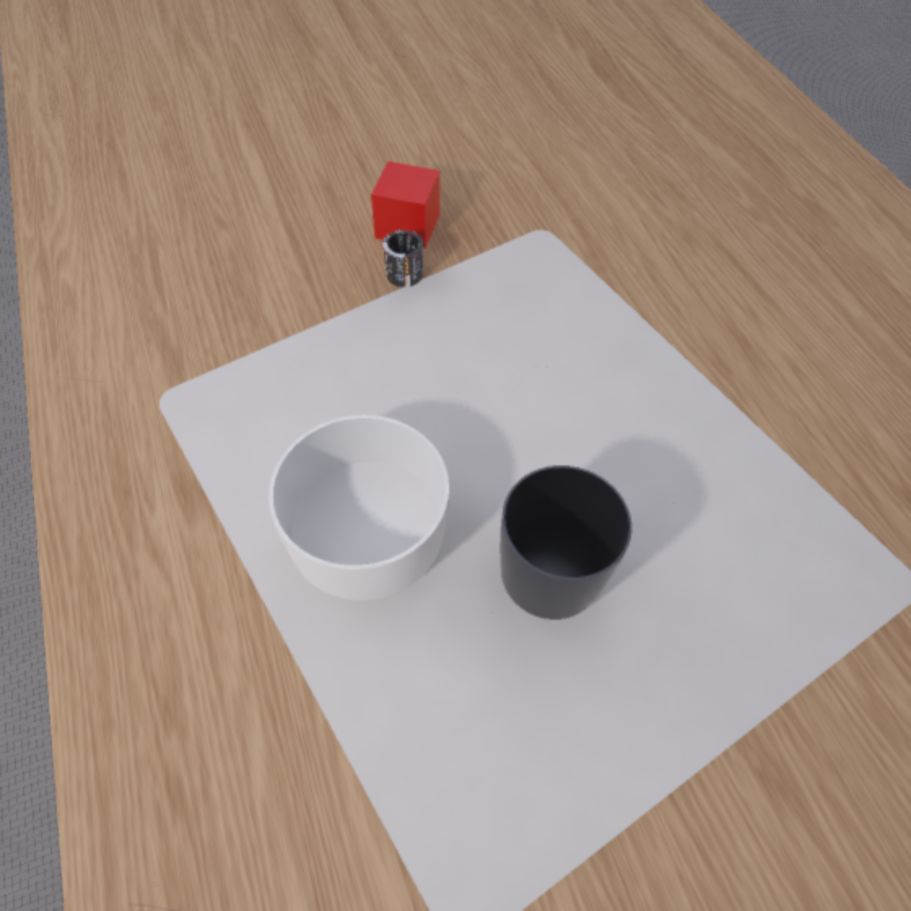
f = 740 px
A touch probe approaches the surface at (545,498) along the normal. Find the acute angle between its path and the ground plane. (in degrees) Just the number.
4
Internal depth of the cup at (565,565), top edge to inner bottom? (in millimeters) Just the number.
72
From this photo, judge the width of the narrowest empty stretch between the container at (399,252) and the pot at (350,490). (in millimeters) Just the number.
182
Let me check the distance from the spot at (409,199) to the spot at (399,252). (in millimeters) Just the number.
46
